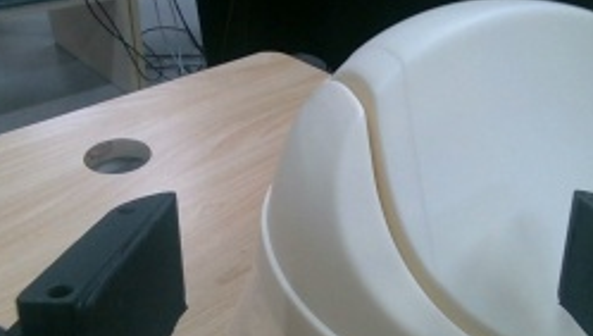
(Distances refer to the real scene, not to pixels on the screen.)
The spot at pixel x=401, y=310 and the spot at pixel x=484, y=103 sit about 5.4 cm from each other.
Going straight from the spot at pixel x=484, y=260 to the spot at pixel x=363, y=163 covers 3.4 cm.
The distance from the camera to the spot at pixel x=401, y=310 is 10.6 cm.
